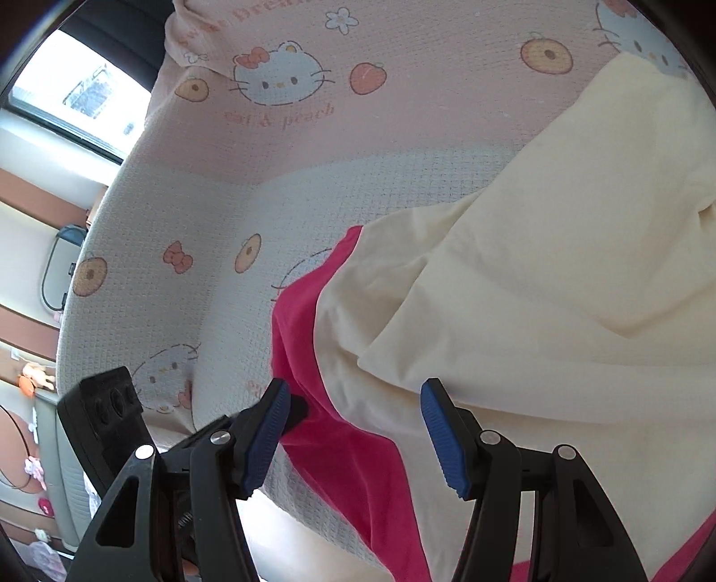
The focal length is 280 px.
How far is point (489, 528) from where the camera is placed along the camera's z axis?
0.141 feet

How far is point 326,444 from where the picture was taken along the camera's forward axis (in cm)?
17.2

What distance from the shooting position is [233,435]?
0.249ft

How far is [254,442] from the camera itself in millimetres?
74

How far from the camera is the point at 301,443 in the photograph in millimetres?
174

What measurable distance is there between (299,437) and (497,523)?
0.506ft

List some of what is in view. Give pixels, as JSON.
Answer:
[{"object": "pink garment", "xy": [349, 456]}, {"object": "cream garment", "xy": [537, 268]}]

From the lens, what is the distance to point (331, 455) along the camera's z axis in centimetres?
16.8

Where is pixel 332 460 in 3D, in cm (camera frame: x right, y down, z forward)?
(-1.7, 10.3, 16.6)

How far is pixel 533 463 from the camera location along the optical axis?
6.6 centimetres

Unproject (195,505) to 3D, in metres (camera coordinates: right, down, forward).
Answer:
(-0.039, 0.047, 0.044)

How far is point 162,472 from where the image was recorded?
0.056 meters
